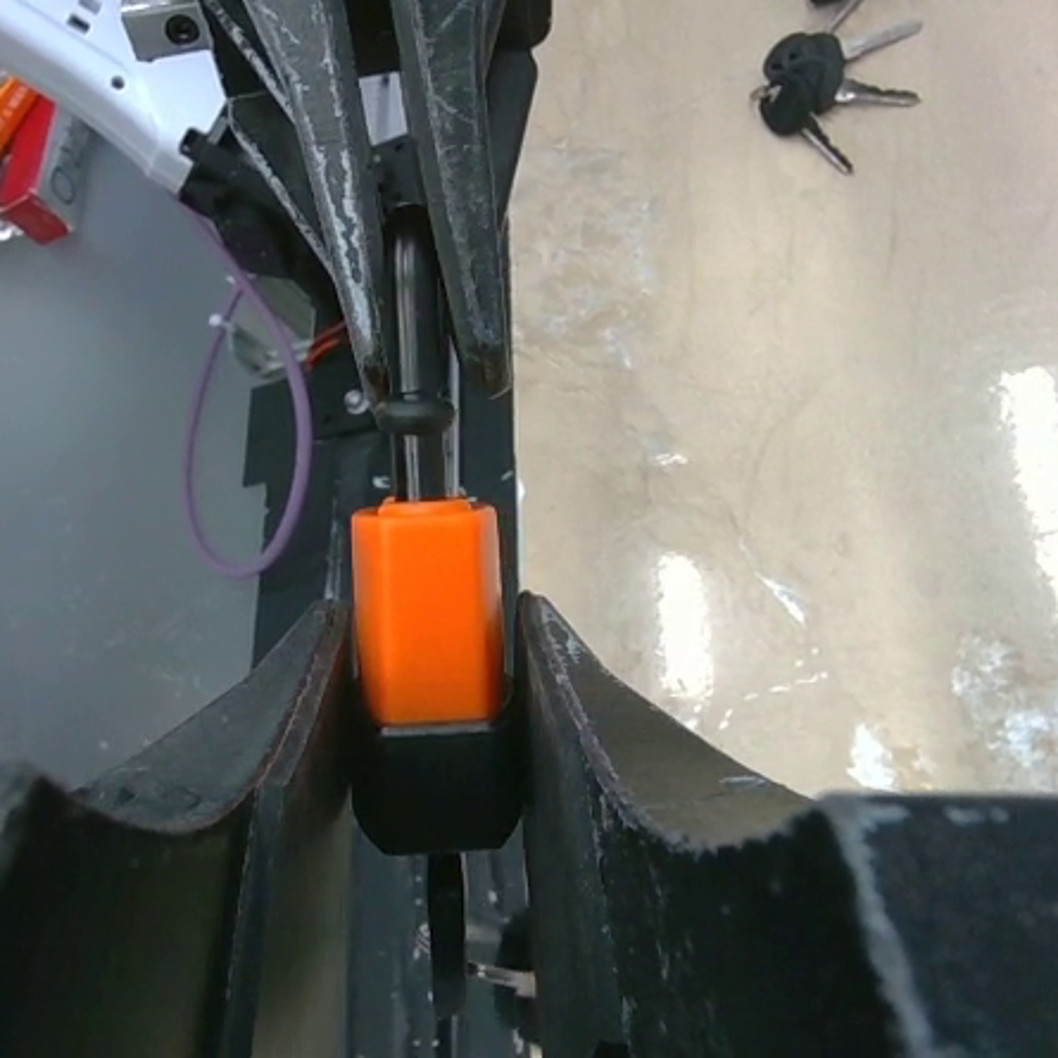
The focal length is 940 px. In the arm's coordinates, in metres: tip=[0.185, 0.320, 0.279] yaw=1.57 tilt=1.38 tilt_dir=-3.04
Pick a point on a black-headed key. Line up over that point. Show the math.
Black-headed key: at (804, 67)
Spot straight below the gripper: (756, 824)
Error right in the image ≈ 0.080 m
Error up in the image ≈ 0.341 m
Image right, in the arm's axes = (cos(yaw), sin(yaw)) = (cos(1.57), sin(1.57)) = (0.001, 1.000)
Image up, in the arm's axes = (-sin(yaw), cos(yaw)) = (-1.000, 0.001)
Move = error right * image right + error up * image up = 0.080 * (0.001, 1.000) + 0.341 * (-1.000, 0.001) = (-0.341, 0.080) m
New position = tip + move = (0.185, 0.320) + (-0.341, 0.080) = (-0.156, 0.400) m
Distance to move = sqrt((-0.341)^2 + 0.080^2) = 0.350 m
Already lined up (within 0.02 m)? 0.350 >= 0.02, so no
